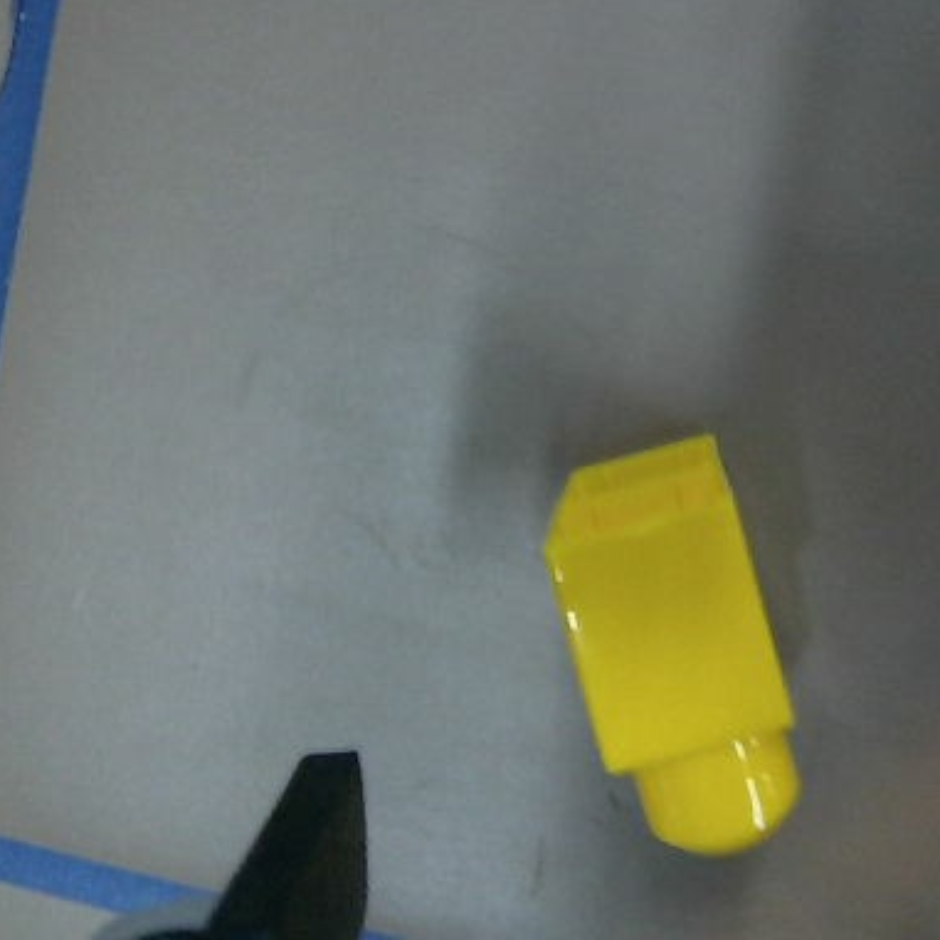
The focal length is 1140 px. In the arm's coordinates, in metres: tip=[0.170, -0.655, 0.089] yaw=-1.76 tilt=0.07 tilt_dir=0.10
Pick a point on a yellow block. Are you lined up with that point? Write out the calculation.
Yellow block: pixel (650, 556)
Where the gripper would land: (712, 707)
Gap right in the picture ≈ -0.010 m
Gap up in the picture ≈ 0.024 m
Picture right, in the arm's axes = (cos(yaw), sin(yaw)) = (cos(-1.76), sin(-1.76)) = (-0.188, -0.982)
Picture up, in the arm's axes = (-sin(yaw), cos(yaw)) = (0.982, -0.188)
Move = gap right × picture right + gap up × picture up = -0.010 × (-0.188, -0.982) + 0.024 × (0.982, -0.188) = (0.025, 0.005) m
Target = tip + move = (0.170, -0.655) + (0.025, 0.005) = (0.195, -0.650) m
Length of the move = √(0.025² + 0.005²) = 0.025 m
Lined up (within 0.02 m)? 0.025 ≥ 0.02, so no
